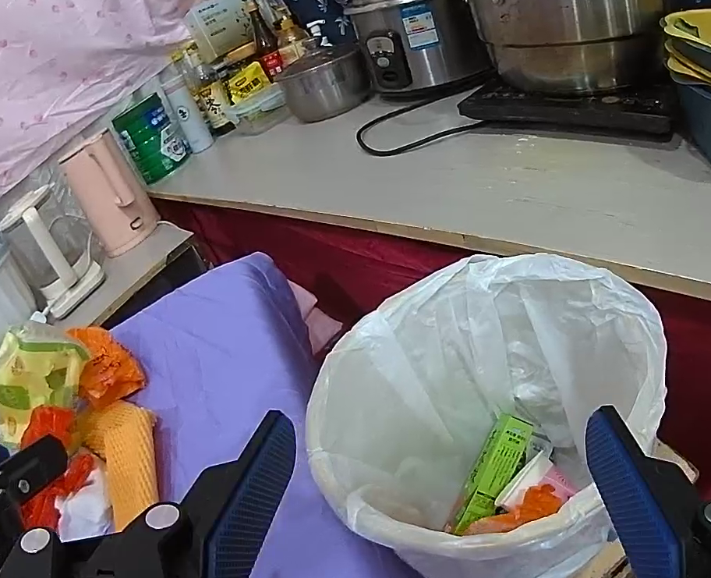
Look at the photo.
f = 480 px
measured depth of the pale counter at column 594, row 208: 0.388 m
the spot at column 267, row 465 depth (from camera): 0.100 m
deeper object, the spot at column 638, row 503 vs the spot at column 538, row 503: the spot at column 538, row 503
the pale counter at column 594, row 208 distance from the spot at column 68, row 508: 0.554 m
